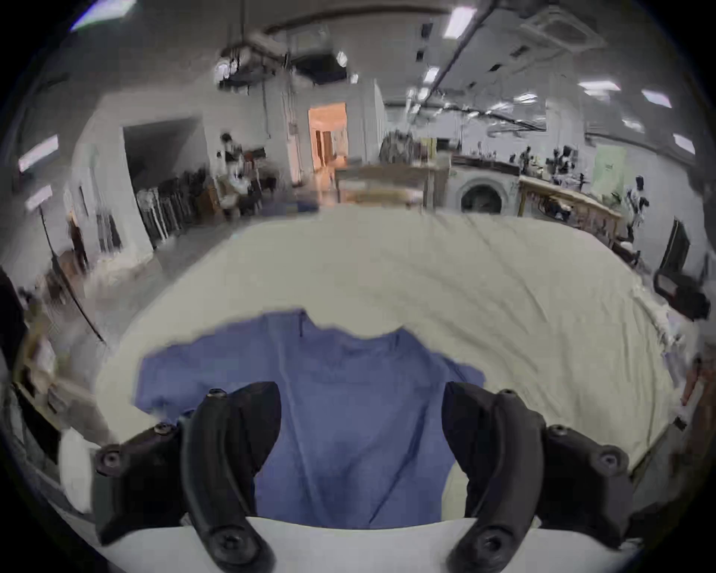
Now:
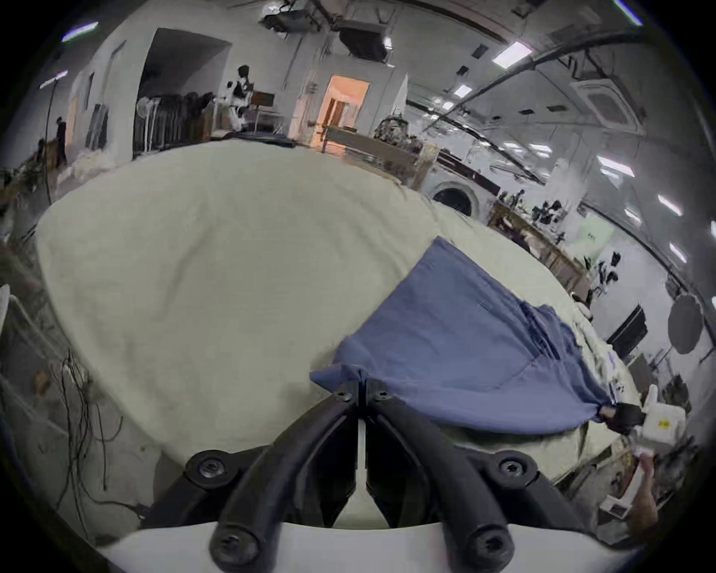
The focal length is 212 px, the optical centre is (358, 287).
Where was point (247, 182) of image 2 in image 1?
[310, 300]
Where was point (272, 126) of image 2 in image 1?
[274, 176]
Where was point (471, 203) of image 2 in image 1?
[498, 193]
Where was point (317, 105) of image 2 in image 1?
[306, 141]
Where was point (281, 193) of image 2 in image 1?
[354, 304]
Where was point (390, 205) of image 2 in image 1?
[451, 258]
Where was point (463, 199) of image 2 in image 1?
[488, 191]
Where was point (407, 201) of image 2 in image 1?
[457, 237]
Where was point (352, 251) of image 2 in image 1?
[459, 359]
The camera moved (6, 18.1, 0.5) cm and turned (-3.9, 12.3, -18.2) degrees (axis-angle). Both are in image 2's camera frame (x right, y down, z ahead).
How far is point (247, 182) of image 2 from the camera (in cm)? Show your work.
Same point in image 1: (310, 300)
Lens distortion: too large to triangulate
Estimated depth ≈ 38.4 cm
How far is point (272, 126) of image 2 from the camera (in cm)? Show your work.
Same point in image 1: (274, 176)
Lens distortion: too large to triangulate
Estimated depth ≈ 398.7 cm
